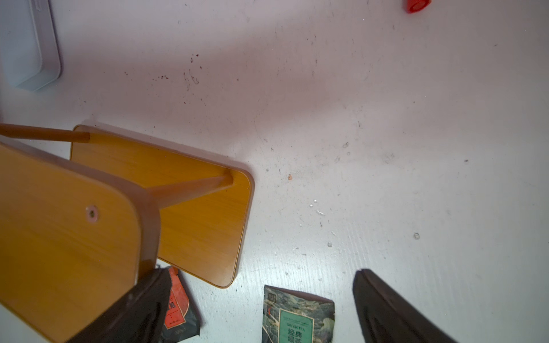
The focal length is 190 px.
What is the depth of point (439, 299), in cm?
17.5
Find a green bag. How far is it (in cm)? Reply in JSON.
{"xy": [296, 315], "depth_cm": 21.5}
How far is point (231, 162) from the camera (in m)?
0.227
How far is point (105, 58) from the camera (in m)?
0.277
